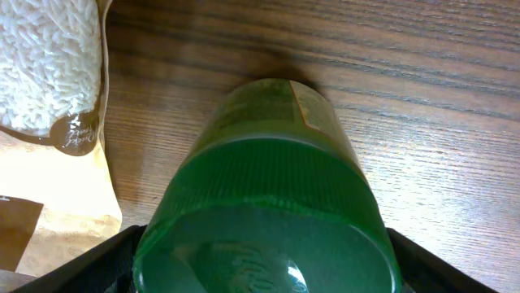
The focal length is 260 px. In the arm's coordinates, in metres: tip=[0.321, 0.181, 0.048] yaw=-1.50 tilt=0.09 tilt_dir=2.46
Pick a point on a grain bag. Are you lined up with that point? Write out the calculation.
Grain bag: pixel (60, 212)
Where the gripper would land: (264, 161)
Offset right in the picture ≈ -0.121 m
Offset up in the picture ≈ -0.034 m
Picture right, in the arm's axes = (cos(yaw), sin(yaw)) = (cos(-1.50), sin(-1.50)) = (0.071, -0.997)
Picture up, in the arm's axes = (-sin(yaw), cos(yaw)) = (0.997, 0.071)
Move = offset right × picture right + offset up × picture up = -0.121 × (0.071, -0.997) + (-0.034) × (0.997, 0.071) = (-0.042, 0.118) m
Goal = tip + move = (0.321, 0.181) + (-0.042, 0.118) = (0.279, 0.299) m
Length of the move = √((-0.042)² + 0.118²) = 0.125 m
Lined up (within 0.02 m)? 0.125 ≥ 0.02, so no
